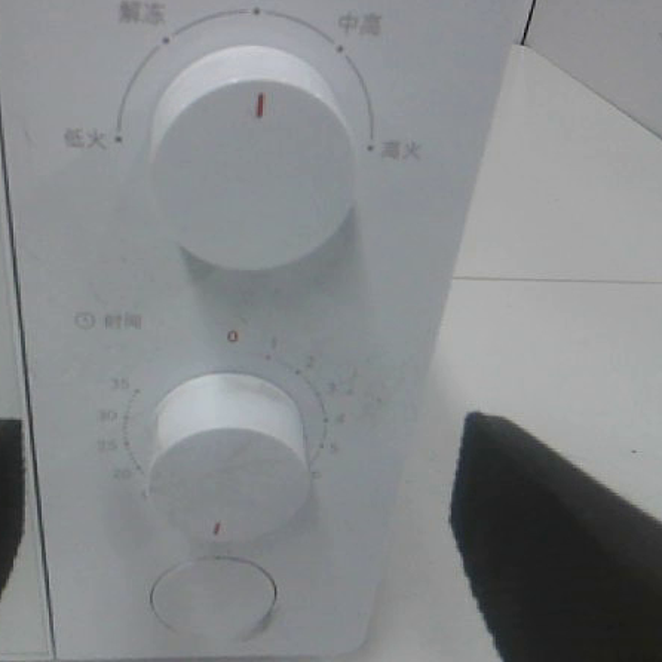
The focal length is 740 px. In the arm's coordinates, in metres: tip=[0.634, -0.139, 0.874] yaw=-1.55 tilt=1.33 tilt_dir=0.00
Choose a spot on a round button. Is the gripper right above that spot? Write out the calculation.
Round button: pixel (211, 598)
Where the gripper would land: below the picture
Offset right in the picture ≈ 0.003 m
Offset up in the picture ≈ 0.043 m
Picture right, in the arm's axes = (cos(yaw), sin(yaw)) = (cos(-1.55), sin(-1.55)) = (0.021, -1.000)
Picture up, in the arm's axes = (-sin(yaw), cos(yaw)) = (1.000, 0.021)
Move = offset right × picture right + offset up × picture up = 0.003 × (0.021, -1.000) + 0.043 × (1.000, 0.021) = (0.043, -0.002) m
Target = tip + move = (0.634, -0.139) + (0.043, -0.002) = (0.677, -0.141) m
Distance to move = √(0.043² + (-0.002)²) = 0.043 m
Lined up (within 0.02 m)? 0.043 ≥ 0.02, so no
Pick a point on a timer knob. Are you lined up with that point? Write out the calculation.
Timer knob: pixel (229, 456)
Where the gripper would land: below the picture
Offset right in the picture ≈ 0.001 m
Offset up in the picture ≈ 0.030 m
Picture right, in the arm's axes = (cos(yaw), sin(yaw)) = (cos(-1.55), sin(-1.55)) = (0.021, -1.000)
Picture up, in the arm's axes = (-sin(yaw), cos(yaw)) = (1.000, 0.021)
Move = offset right × picture right + offset up × picture up = 0.001 × (0.021, -1.000) + 0.030 × (1.000, 0.021) = (0.030, 0.000) m
Target = tip + move = (0.634, -0.139) + (0.030, 0.000) = (0.664, -0.139) m
Distance to move = √(0.030² + 0.000²) = 0.030 m
Lined up (within 0.02 m)? 0.030 ≥ 0.02, so no
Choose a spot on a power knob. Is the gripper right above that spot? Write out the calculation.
Power knob: pixel (251, 156)
Where the gripper would land: below the picture
Offset right in the picture ≈ -0.001 m
Offset up in the picture ≈ 0.035 m
Picture right, in the arm's axes = (cos(yaw), sin(yaw)) = (cos(-1.55), sin(-1.55)) = (0.021, -1.000)
Picture up, in the arm's axes = (-sin(yaw), cos(yaw)) = (1.000, 0.021)
Move = offset right × picture right + offset up × picture up = -0.001 × (0.021, -1.000) + 0.035 × (1.000, 0.021) = (0.035, 0.002) m
Target = tip + move = (0.634, -0.139) + (0.035, 0.002) = (0.669, -0.137) m
Distance to move = √(0.035² + 0.002²) = 0.035 m
Lined up (within 0.02 m)? 0.035 ≥ 0.02, so no
